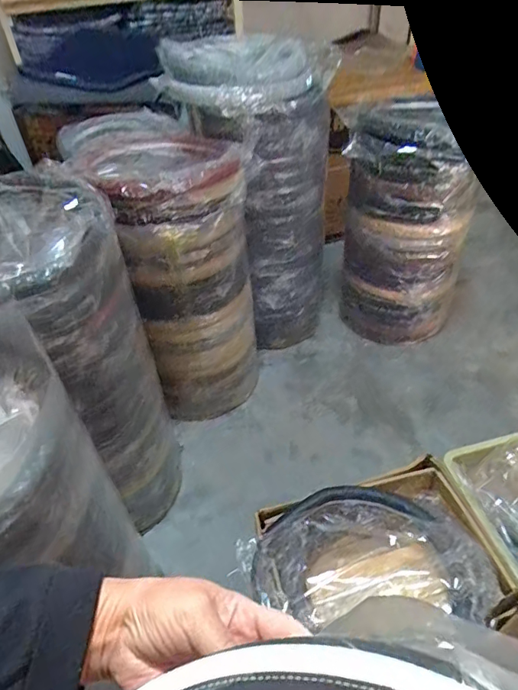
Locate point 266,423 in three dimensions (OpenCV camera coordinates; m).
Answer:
(0.022, 0.242, 1.515)

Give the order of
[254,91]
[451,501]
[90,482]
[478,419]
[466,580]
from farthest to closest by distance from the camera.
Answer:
[478,419] → [254,91] → [451,501] → [466,580] → [90,482]

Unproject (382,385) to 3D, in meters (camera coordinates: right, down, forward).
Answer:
(0.397, 0.129, 1.574)

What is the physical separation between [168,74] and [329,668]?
1.37 m

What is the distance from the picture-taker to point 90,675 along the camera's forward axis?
28.5 centimetres

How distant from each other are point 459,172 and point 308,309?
667mm

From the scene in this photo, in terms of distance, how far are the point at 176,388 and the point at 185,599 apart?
1125 mm

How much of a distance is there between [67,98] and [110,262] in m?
1.79

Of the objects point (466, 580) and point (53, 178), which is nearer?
point (466, 580)

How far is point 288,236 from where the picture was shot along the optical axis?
1451 mm

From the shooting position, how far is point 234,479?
55.30 inches

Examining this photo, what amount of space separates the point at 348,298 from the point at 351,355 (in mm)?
196

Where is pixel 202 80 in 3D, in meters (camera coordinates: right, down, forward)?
(-0.144, -0.677, 1.252)

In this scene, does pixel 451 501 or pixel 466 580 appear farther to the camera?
pixel 451 501

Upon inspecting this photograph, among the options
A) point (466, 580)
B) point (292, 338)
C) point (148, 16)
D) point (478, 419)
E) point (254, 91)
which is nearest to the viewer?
point (466, 580)

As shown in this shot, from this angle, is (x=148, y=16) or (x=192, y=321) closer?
(x=192, y=321)

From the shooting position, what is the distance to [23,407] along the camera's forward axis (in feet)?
2.24

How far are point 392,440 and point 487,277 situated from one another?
96.2cm

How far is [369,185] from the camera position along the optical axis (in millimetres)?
1392

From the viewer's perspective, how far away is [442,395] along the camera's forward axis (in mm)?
1519

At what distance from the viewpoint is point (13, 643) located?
26.5cm

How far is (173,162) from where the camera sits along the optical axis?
1.18m

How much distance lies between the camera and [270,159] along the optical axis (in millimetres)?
1276
